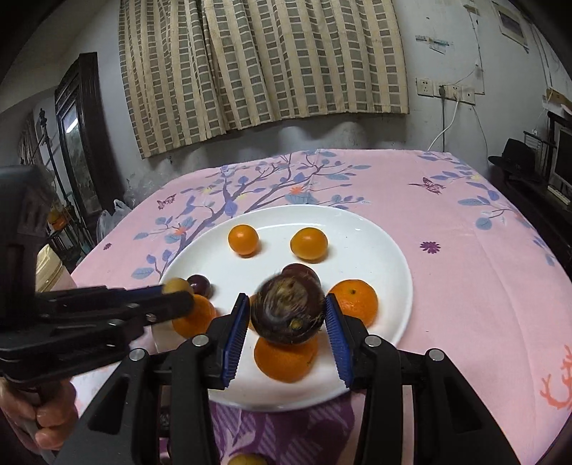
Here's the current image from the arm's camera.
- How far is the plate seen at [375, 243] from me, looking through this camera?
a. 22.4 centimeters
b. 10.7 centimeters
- a.
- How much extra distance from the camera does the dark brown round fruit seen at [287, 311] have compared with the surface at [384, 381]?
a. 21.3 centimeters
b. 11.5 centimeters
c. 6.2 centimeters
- c.
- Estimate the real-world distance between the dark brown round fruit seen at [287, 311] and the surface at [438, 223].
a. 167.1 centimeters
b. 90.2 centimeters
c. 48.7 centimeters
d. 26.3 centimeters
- d.
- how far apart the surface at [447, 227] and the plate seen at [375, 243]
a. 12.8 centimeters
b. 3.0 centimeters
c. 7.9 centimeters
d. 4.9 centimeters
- a.
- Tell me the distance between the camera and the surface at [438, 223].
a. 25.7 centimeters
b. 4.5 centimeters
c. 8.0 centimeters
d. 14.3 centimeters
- a.
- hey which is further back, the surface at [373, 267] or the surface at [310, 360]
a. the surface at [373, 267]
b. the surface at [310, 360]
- a.
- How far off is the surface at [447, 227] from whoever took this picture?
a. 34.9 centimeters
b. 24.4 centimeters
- b.
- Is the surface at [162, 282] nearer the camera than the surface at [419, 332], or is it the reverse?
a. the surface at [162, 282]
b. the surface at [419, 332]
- b.
